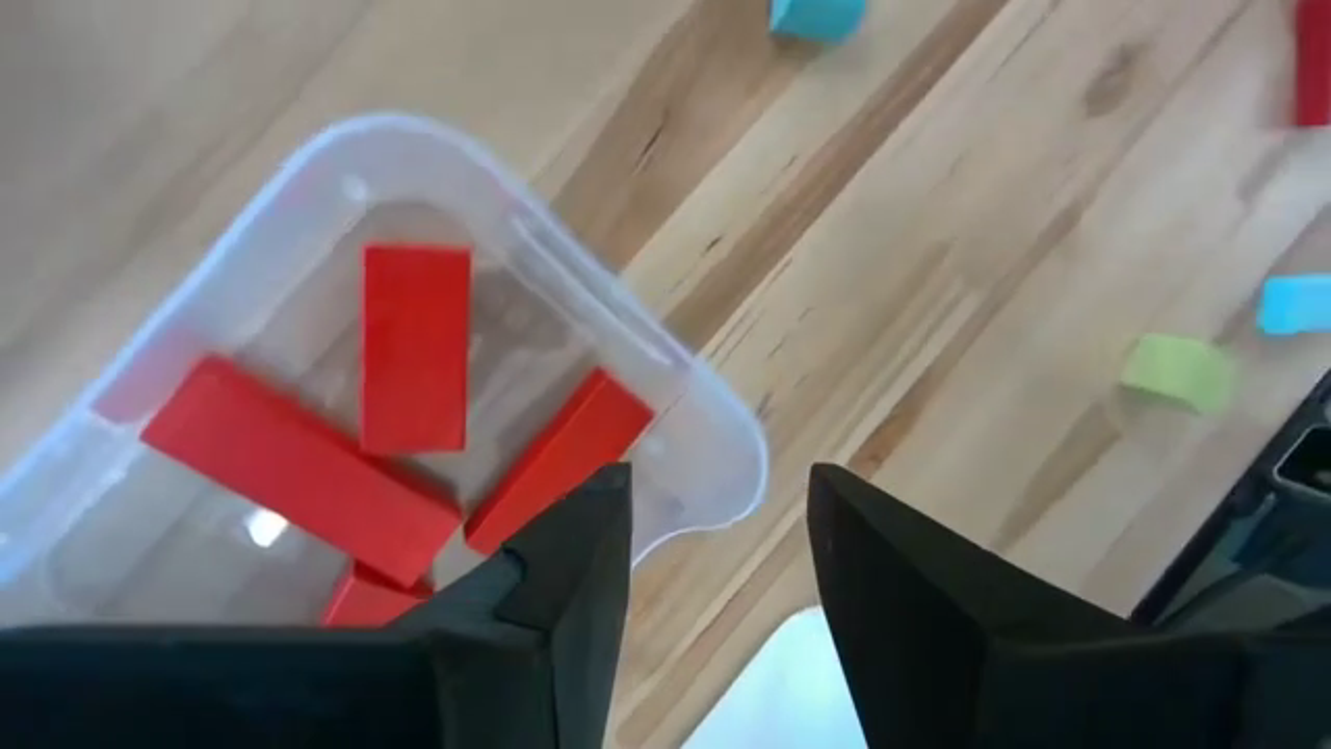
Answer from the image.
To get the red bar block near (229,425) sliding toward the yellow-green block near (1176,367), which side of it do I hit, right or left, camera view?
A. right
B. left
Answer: B.
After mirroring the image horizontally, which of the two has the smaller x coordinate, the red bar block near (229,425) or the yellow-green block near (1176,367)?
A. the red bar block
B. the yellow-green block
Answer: B.
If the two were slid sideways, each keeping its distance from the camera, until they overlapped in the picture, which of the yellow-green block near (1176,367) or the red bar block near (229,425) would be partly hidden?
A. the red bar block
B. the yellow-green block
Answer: B.
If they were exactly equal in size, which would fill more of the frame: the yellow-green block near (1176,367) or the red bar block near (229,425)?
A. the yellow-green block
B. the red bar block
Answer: B.
